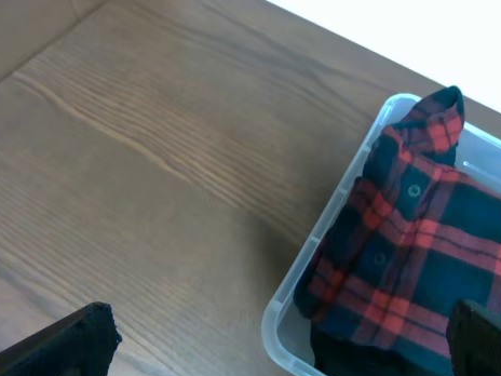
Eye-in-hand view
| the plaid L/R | Right. |
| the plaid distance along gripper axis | 6.9 in. |
